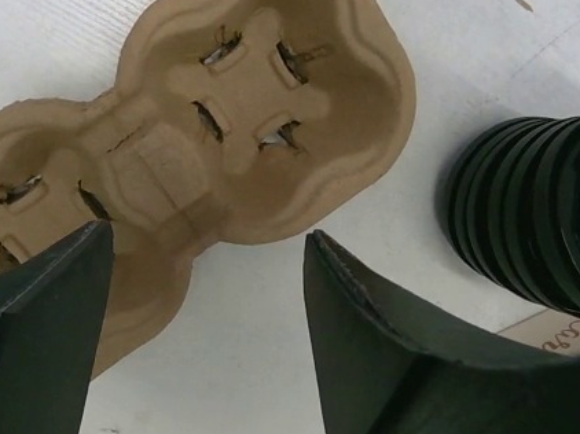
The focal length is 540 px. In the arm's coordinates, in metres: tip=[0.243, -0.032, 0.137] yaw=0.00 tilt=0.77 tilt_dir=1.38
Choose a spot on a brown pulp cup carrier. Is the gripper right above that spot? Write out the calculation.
Brown pulp cup carrier: pixel (147, 166)
Where the gripper would land: (184, 200)
Error right in the image ≈ -0.014 m
Error up in the image ≈ 0.013 m
Image right, in the arm's axes = (cos(yaw), sin(yaw)) = (cos(0.00), sin(0.00)) = (1.000, 0.000)
Image up, in the arm's axes = (-sin(yaw), cos(yaw)) = (0.000, 1.000)
Move = error right * image right + error up * image up = -0.014 * (1.000, 0.000) + 0.013 * (0.000, 1.000) = (-0.014, 0.013) m
New position = tip + move = (0.243, -0.032) + (-0.014, 0.013) = (0.229, -0.019) m
Distance to move = sqrt((-0.014)^2 + 0.013^2) = 0.019 m
Lined up (within 0.02 m)? 0.019 < 0.02, so yes
